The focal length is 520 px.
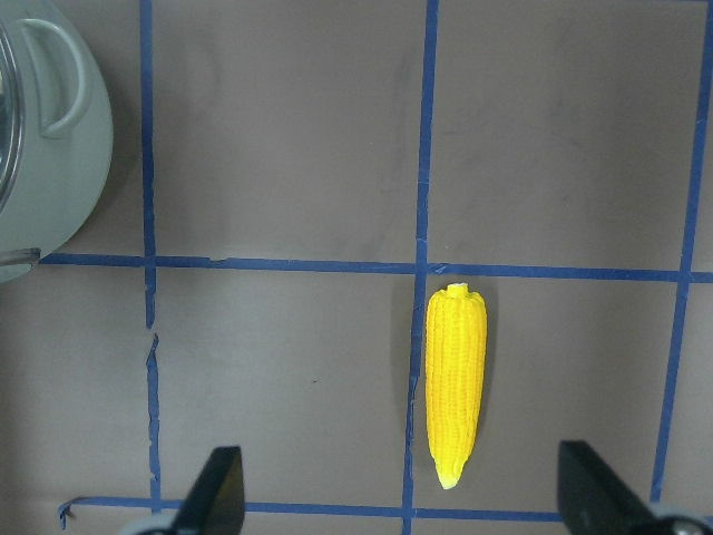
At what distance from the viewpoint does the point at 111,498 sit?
0.50 meters

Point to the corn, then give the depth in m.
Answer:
[455, 380], 0.429 m

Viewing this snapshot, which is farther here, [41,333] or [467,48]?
[41,333]

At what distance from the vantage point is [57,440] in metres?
0.49

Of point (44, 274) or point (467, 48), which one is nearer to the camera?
point (467, 48)

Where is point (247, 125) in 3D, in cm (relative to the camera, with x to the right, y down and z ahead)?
(-9.5, -12.4, 44.5)

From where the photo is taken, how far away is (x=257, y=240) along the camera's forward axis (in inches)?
18.09

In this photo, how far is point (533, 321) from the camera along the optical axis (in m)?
0.47

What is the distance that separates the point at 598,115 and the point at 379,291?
0.24 metres

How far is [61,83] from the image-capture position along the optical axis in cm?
33.4

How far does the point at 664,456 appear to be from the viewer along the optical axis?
48.3 centimetres

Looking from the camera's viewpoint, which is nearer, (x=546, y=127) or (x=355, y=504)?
(x=546, y=127)

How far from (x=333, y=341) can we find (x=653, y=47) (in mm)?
371

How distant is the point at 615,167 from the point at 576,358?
17.2cm

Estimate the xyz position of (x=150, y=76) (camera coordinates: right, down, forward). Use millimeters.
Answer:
(-176, -164, 440)

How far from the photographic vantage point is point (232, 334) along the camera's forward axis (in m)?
0.47

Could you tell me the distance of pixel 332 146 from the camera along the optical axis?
0.45 metres

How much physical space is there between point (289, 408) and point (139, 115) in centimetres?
29.2
